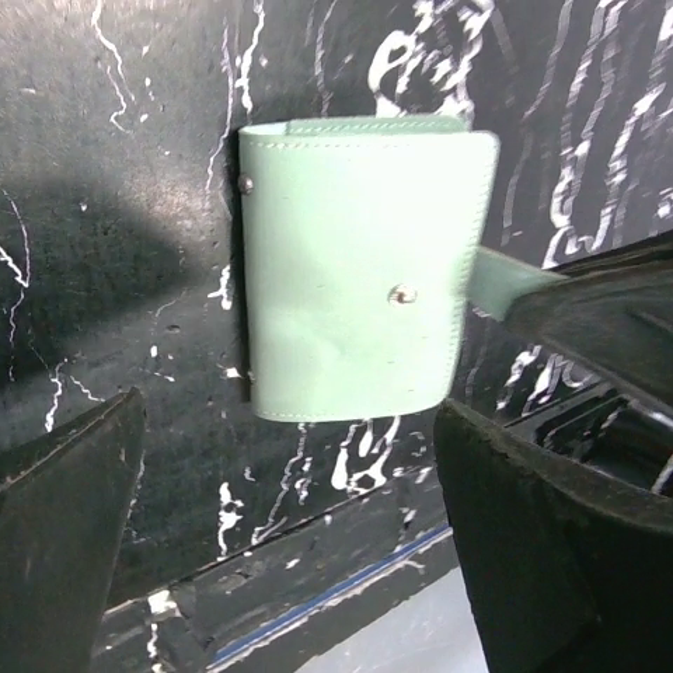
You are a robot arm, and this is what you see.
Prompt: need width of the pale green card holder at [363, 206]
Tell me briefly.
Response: The pale green card holder at [363, 206] is approximately 7.9cm in width.

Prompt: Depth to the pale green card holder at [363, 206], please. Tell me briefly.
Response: The distance from the camera to the pale green card holder at [363, 206] is 16.6cm.

